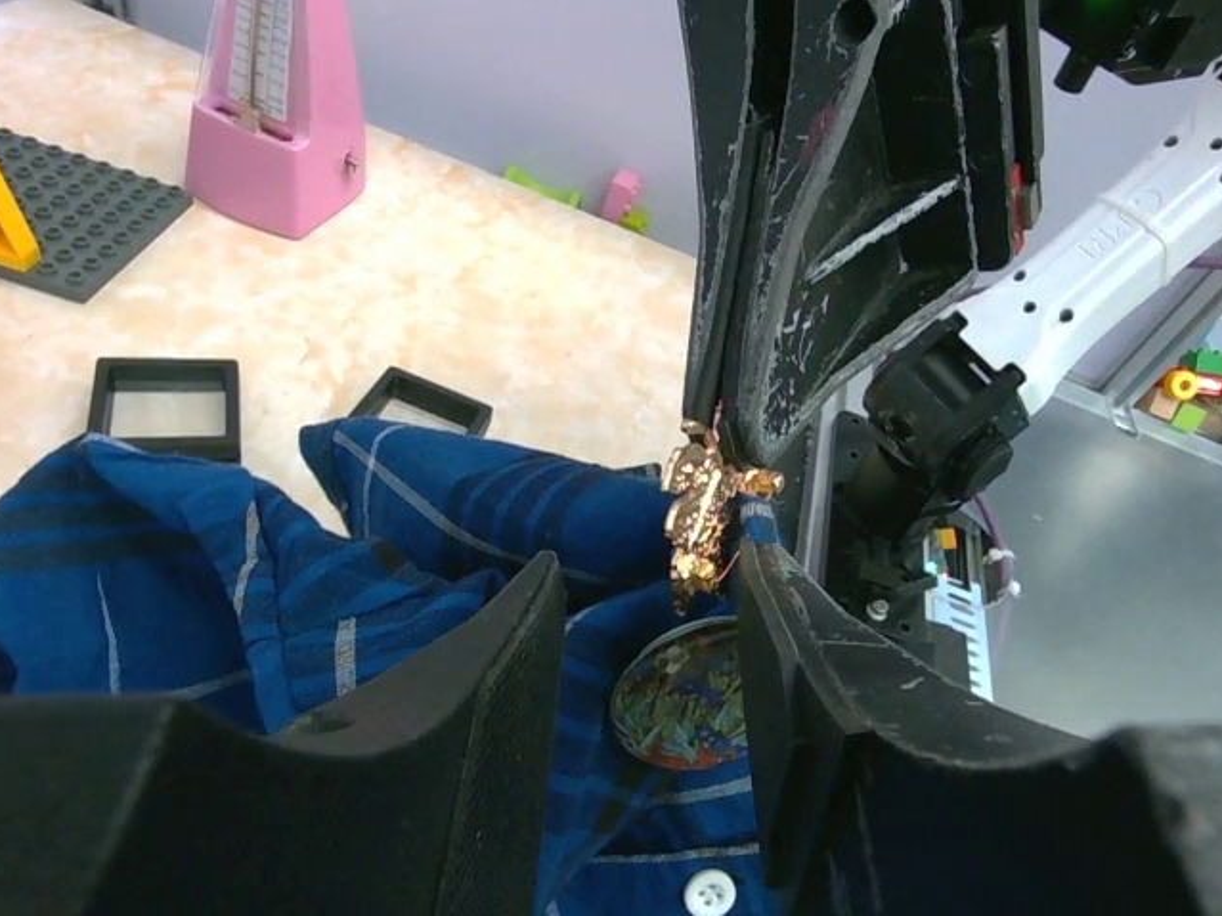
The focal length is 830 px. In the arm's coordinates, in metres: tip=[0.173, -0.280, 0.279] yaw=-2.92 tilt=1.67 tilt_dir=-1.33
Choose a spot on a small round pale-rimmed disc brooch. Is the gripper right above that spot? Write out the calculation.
Small round pale-rimmed disc brooch: pixel (683, 691)
Spot straight below the gripper: (659, 564)
Error right in the image ≈ 0.011 m
Error up in the image ≈ -0.011 m
Image right, in the arm's axes = (cos(yaw), sin(yaw)) = (cos(-2.92), sin(-2.92)) = (-0.976, -0.220)
Image up, in the arm's axes = (-sin(yaw), cos(yaw)) = (0.220, -0.976)
Move = error right × image right + error up × image up = 0.011 × (-0.976, -0.220) + (-0.011) × (0.220, -0.976) = (-0.013, 0.008) m
Target = tip + move = (0.173, -0.280) + (-0.013, 0.008) = (0.160, -0.272) m
Distance to move = √((-0.013)² + 0.008²) = 0.015 m
Lined up (within 0.02 m)? 0.015 < 0.02, so yes
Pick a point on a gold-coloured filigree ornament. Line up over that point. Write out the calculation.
Gold-coloured filigree ornament: pixel (706, 500)
Spot straight below the gripper: (659, 564)
Error right in the image ≈ 0.005 m
Error up in the image ≈ 0.007 m
Image right, in the arm's axes = (cos(yaw), sin(yaw)) = (cos(-2.92), sin(-2.92)) = (-0.976, -0.220)
Image up, in the arm's axes = (-sin(yaw), cos(yaw)) = (0.220, -0.976)
Move = error right × image right + error up × image up = 0.005 × (-0.976, -0.220) + 0.007 × (0.220, -0.976) = (-0.003, -0.008) m
Target = tip + move = (0.173, -0.280) + (-0.003, -0.008) = (0.170, -0.288) m
Distance to move = √((-0.003)² + (-0.008)²) = 0.009 m
Lined up to begin with (within 0.02 m)? 0.009 < 0.02, so yes
